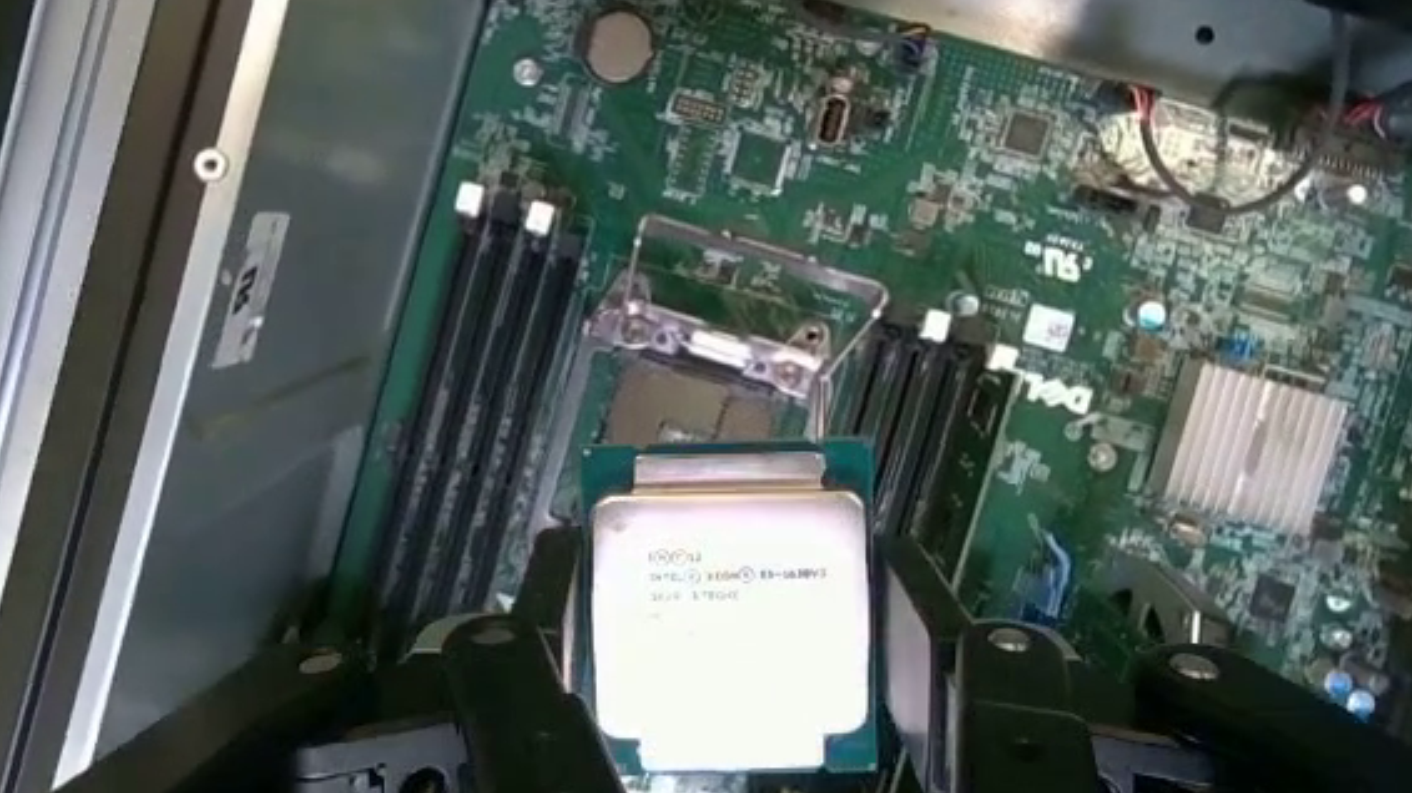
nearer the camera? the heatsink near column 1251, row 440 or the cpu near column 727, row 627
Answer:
the cpu
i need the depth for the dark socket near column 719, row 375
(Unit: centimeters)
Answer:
approximately 29.0 centimeters
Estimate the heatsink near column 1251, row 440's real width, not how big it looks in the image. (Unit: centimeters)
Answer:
approximately 4.7 centimeters
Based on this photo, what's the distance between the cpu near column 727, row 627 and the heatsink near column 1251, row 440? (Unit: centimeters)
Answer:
approximately 21.8 centimeters
